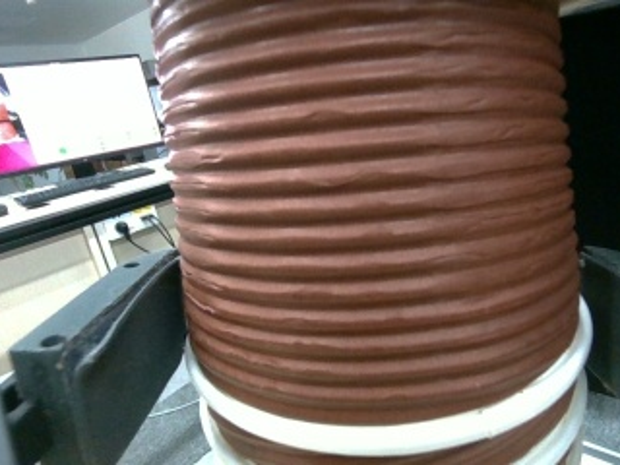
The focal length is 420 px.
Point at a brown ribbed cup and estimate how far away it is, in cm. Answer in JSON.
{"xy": [367, 130], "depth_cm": 5.0}
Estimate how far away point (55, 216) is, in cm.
82.4
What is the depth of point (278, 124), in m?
0.052
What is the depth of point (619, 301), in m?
0.079
